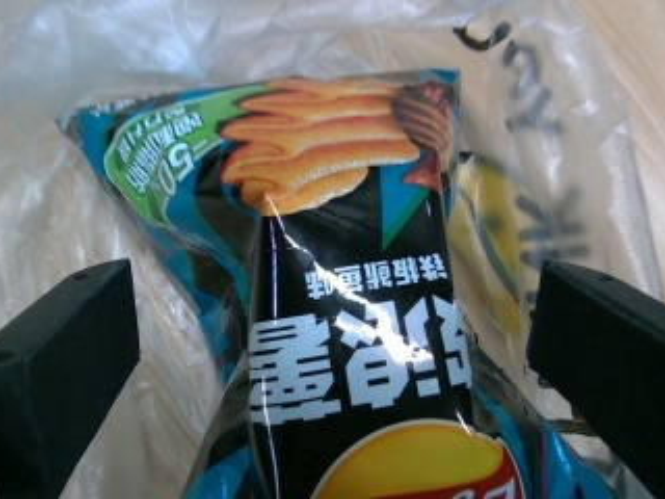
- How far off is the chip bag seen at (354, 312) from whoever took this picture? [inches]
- Close to 4.1 in.
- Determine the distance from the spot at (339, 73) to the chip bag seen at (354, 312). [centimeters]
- Roughly 14.7 cm in a straight line.
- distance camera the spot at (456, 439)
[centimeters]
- About 10.5 cm.
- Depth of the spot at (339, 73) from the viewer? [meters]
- Somewhere near 0.214 m.
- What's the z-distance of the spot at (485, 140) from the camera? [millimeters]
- Looks like 222 mm.
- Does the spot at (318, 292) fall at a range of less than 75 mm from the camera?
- No
